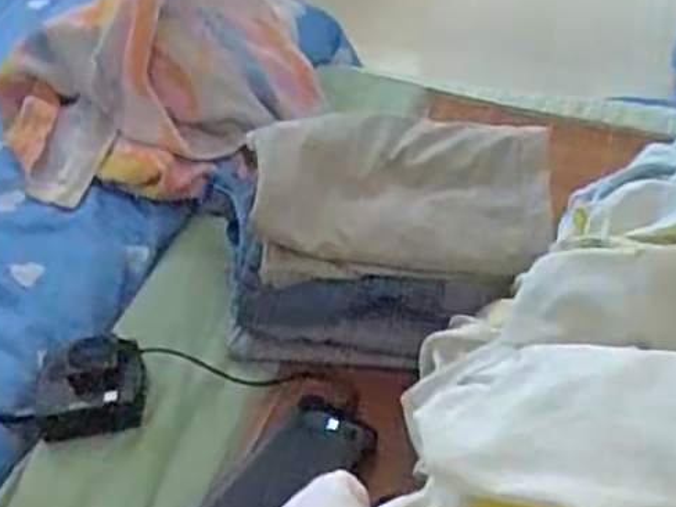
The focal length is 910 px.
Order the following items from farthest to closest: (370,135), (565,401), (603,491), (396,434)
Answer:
1. (370,135)
2. (396,434)
3. (565,401)
4. (603,491)

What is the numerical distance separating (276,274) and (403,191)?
0.131 m

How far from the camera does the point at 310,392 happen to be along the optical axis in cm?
78.1

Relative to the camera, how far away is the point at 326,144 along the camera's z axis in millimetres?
786

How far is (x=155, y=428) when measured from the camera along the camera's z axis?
762mm

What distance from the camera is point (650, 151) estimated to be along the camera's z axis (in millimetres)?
888

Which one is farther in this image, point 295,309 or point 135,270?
point 135,270

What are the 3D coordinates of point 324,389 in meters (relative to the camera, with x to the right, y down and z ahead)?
(-0.010, 0.114, 0.782)

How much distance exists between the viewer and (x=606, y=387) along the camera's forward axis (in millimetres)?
437

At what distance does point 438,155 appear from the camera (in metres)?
0.811

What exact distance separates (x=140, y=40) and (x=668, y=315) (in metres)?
0.635

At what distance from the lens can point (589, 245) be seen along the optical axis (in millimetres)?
598

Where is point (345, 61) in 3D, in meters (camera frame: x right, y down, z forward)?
(0.010, -0.258, 1.213)

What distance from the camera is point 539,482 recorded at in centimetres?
39.8

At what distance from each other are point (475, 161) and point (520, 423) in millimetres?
408

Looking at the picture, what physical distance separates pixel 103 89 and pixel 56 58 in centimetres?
6.9

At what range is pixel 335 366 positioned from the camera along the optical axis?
2.675ft

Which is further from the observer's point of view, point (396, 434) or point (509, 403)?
point (396, 434)

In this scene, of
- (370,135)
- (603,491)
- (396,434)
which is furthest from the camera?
(370,135)

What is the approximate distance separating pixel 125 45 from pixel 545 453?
712mm

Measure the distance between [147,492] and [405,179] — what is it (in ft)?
1.096

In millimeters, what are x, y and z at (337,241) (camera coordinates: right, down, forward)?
(0, -10, 728)

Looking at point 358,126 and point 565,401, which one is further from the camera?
point 358,126
